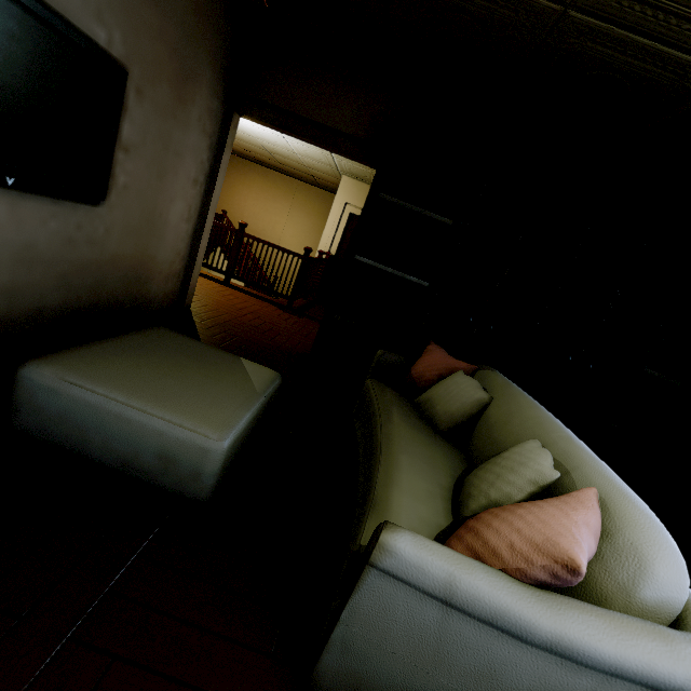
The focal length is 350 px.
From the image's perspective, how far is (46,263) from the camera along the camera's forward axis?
7.15ft

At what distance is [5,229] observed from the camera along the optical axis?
187 cm

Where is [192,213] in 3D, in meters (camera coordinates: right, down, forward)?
(-1.55, -1.34, 3.51)

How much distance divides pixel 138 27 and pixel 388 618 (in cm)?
330

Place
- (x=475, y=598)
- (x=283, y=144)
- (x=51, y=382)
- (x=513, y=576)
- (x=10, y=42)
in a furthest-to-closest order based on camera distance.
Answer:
(x=283, y=144) → (x=10, y=42) → (x=51, y=382) → (x=513, y=576) → (x=475, y=598)

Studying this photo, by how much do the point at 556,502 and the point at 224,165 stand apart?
3958mm

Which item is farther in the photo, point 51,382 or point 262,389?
point 262,389

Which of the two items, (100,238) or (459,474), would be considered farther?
(100,238)

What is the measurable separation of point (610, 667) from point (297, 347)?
3.69 metres

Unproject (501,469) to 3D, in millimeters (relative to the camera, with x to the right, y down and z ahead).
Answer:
(579, 459, 1283)

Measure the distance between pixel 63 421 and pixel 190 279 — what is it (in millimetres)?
2674

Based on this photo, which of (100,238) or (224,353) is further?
(100,238)

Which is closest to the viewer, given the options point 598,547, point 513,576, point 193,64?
point 513,576

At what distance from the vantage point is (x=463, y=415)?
1.97 m

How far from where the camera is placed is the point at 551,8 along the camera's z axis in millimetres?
1834

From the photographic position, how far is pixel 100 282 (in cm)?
267

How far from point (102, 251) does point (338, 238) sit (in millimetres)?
6132

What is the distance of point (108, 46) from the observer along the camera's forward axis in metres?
2.03

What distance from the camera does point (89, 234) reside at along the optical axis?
2400mm

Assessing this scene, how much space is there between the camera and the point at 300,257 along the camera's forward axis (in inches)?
231

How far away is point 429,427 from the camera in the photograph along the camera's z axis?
6.73 feet

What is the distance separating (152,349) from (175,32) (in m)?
2.32

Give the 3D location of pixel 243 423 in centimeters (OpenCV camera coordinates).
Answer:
(-48, 37, 162)
